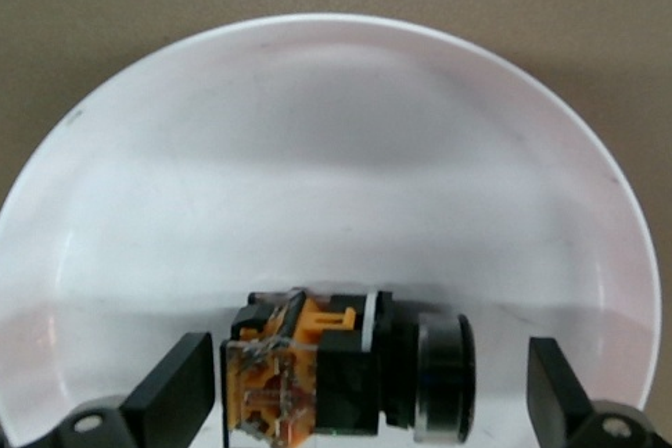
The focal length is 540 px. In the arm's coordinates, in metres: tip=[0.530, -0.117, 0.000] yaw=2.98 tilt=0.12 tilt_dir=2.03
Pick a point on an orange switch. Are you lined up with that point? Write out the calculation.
Orange switch: at (340, 376)
Spot straight below the gripper: (375, 350)
Offset right in the picture ≈ -0.009 m
Offset up in the picture ≈ 0.008 m (measured in the arm's xy plane; from this camera angle, the point appears below the landing spot)
Picture right, in the arm's axes = (cos(yaw), sin(yaw)) = (cos(2.98), sin(2.98)) = (-0.987, 0.161)
Picture up, in the arm's axes = (-sin(yaw), cos(yaw)) = (-0.161, -0.987)
Move = offset right · picture right + offset up · picture up = -0.009 · (-0.987, 0.161) + 0.008 · (-0.161, -0.987) = (0.008, -0.009) m
Goal = tip + move = (0.530, -0.117) + (0.008, -0.009) = (0.538, -0.126) m
Distance to move = √(0.008² + (-0.009)²) = 0.012 m
Lined up (within 0.02 m)? 0.012 < 0.02, so yes
